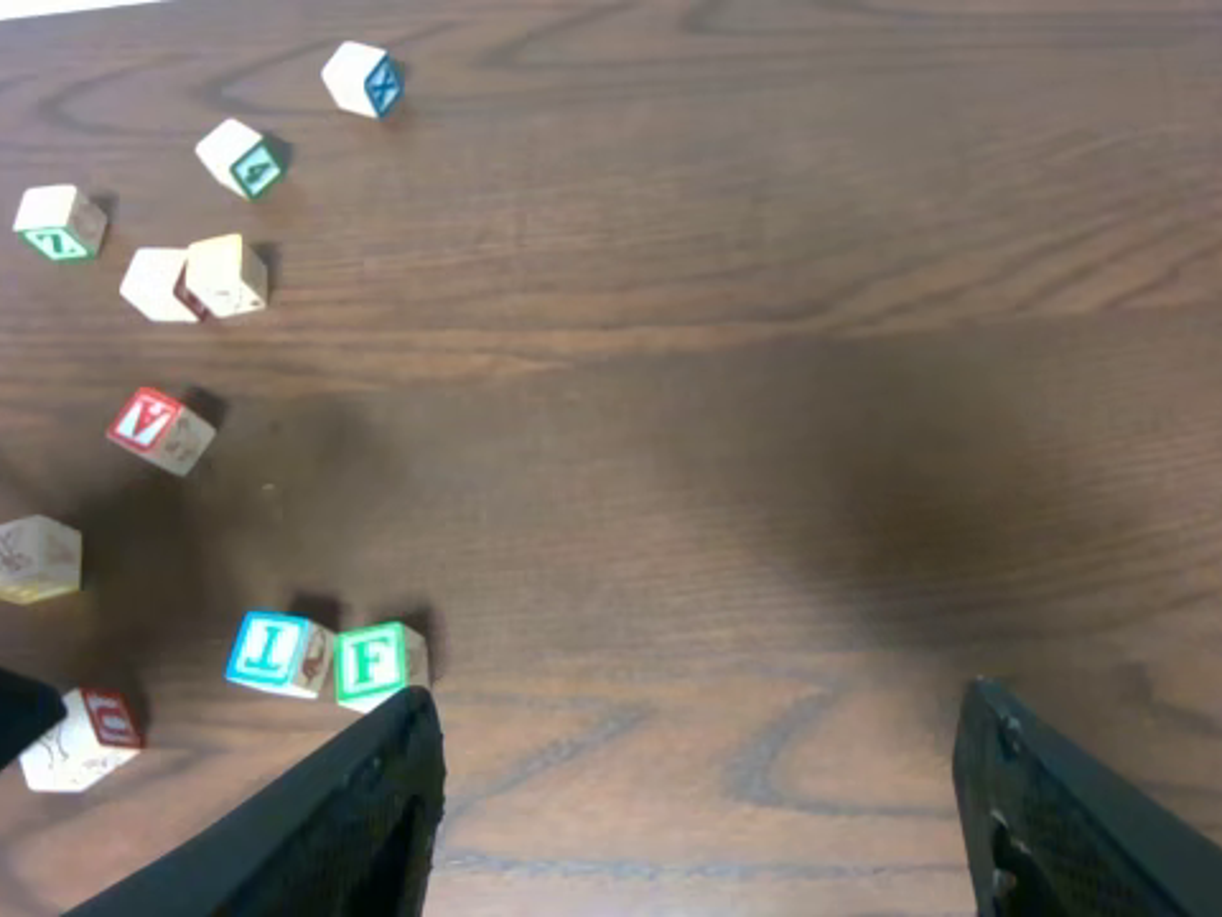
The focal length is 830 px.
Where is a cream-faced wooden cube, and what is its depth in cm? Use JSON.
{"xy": [31, 548], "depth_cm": 38.3}
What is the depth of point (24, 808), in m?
0.364
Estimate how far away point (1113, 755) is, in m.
0.342
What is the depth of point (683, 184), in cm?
48.4
